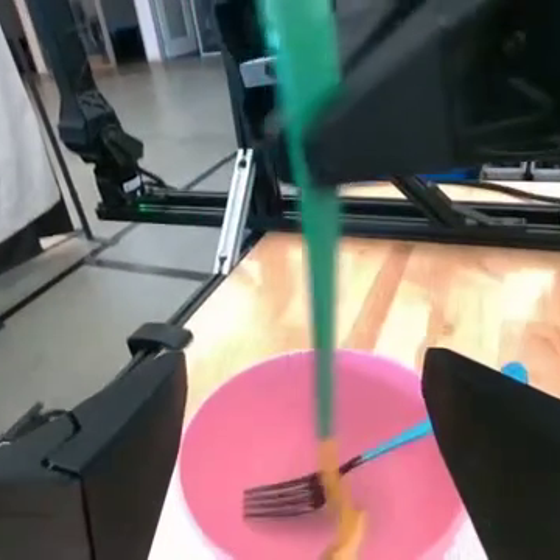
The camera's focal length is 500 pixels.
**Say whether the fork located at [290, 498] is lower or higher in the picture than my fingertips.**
In the picture, the fork located at [290, 498] appears lower than the fingertips.

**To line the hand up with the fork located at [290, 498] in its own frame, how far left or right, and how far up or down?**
It's 0.4 inches right and 6.3 inches down.

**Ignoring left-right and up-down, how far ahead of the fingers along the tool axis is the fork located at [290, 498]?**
5.0 inches or so.

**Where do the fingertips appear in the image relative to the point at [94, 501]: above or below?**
The fingertips appear above the point at [94, 501] in the image.

